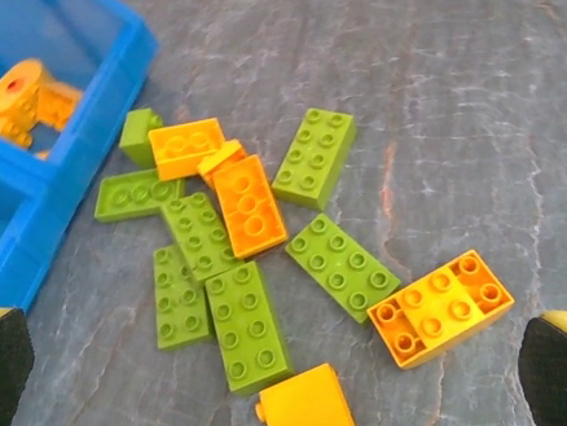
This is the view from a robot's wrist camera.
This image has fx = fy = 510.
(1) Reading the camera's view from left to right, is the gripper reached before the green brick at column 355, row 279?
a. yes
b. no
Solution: a
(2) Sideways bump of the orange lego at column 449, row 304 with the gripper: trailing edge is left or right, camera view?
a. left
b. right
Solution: a
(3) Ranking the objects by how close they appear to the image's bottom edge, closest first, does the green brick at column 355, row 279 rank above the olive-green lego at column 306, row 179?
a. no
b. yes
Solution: b
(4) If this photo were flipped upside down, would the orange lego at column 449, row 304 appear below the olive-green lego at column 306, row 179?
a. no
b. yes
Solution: a
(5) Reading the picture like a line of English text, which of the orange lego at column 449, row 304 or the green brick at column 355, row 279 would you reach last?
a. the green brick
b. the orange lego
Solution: b
